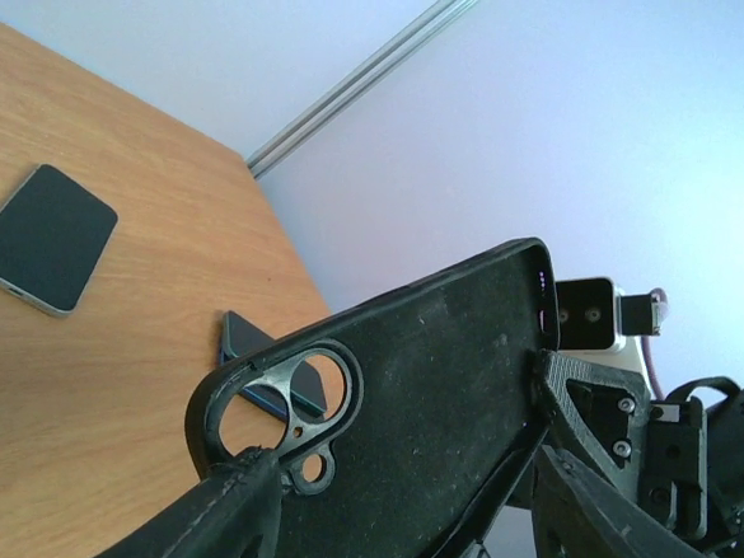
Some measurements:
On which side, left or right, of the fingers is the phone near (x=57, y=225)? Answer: From the hand's current position, the phone near (x=57, y=225) is to the left.
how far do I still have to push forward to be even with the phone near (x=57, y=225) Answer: Along the gripper's pointing direction, the phone near (x=57, y=225) lies ahead of the fingertips by 29.7 centimeters.
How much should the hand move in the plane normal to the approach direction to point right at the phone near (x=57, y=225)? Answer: To center the phone near (x=57, y=225) on the tool axis, the gripper moves 27.5 centimeters to the left and 4.3 centimeters down.
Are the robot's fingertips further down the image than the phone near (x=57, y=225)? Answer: Yes.
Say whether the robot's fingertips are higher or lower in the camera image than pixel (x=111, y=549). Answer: In the camera image, the robot's fingertips appear higher than pixel (x=111, y=549).
